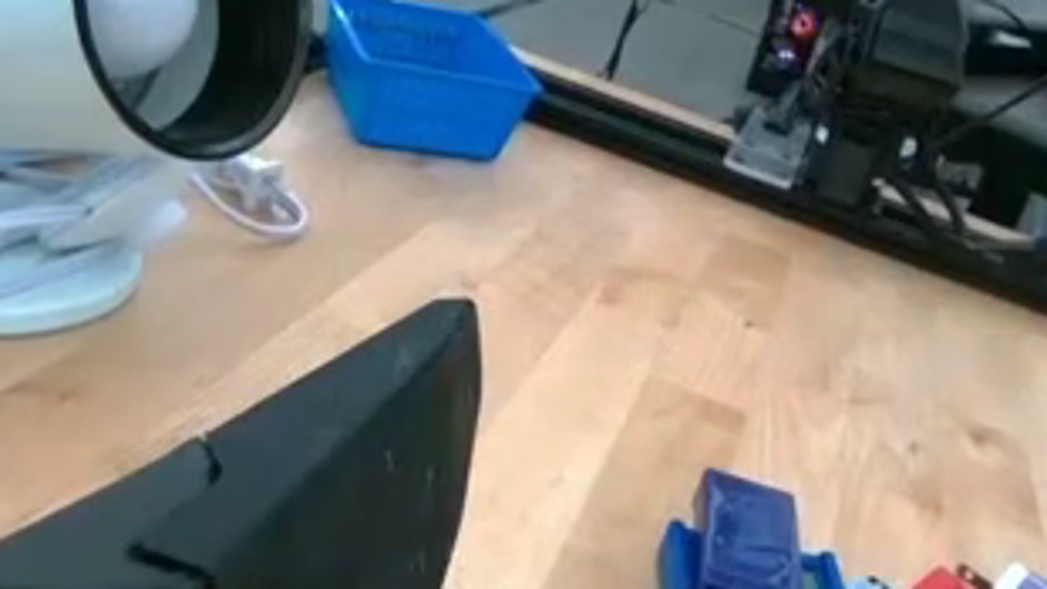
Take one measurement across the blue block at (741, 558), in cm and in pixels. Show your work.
Physical size: about 6.3 cm
Endpoints: (661, 542), (839, 578)
Size in the image = sqrt((839 - 661)^2 + (578 - 542)^2) = 182 px
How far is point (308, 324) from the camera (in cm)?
44.6
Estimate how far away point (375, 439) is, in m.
0.08
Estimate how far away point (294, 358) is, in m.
0.42
